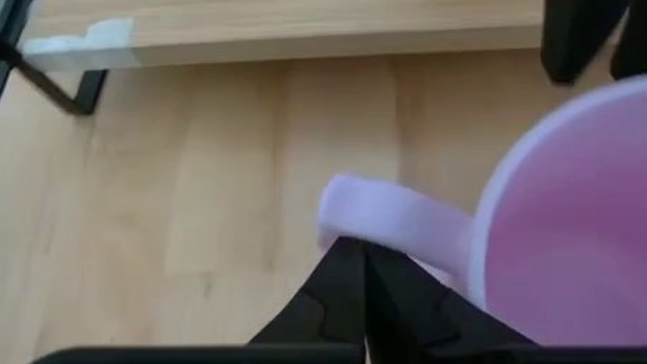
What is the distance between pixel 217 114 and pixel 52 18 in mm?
74

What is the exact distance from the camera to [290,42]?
163 millimetres

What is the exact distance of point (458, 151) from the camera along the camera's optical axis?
0.182 m

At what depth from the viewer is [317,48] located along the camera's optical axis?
16.4cm

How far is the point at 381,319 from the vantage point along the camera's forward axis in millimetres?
83

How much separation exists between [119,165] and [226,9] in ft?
0.278

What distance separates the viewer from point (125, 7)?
17.6cm

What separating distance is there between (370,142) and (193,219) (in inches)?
3.10

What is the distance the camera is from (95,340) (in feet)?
0.561

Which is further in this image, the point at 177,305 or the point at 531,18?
the point at 177,305

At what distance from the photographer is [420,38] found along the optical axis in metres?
0.158

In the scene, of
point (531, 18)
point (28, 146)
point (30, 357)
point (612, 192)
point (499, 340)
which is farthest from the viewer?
point (28, 146)

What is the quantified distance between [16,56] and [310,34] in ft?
0.377

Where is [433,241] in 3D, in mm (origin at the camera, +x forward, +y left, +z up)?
(97, -23, -13)

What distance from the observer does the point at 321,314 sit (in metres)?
0.067

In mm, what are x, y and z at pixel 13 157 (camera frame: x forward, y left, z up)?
(211, 145, 11)

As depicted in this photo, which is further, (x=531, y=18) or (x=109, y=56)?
(x=109, y=56)

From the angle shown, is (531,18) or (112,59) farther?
(112,59)

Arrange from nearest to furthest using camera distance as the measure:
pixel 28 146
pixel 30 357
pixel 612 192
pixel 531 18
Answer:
1. pixel 612 192
2. pixel 531 18
3. pixel 30 357
4. pixel 28 146

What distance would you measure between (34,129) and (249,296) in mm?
137

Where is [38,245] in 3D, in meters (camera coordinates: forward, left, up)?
(0.190, 0.120, -0.027)

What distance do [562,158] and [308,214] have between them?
0.103m

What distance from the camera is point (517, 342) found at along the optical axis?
6.1 centimetres
